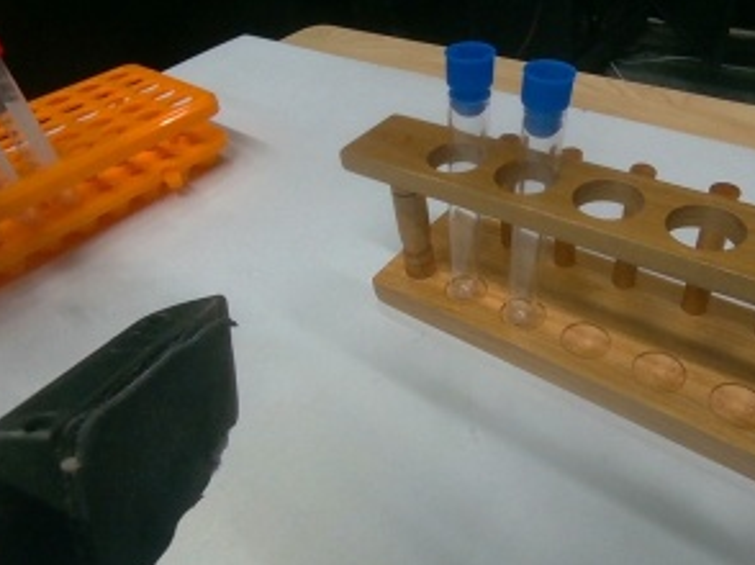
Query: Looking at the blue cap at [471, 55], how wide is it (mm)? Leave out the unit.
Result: 14
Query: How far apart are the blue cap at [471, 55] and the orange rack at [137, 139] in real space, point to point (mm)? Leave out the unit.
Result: 252
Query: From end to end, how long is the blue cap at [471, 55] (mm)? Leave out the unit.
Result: 20
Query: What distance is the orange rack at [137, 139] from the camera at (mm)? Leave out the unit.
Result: 339
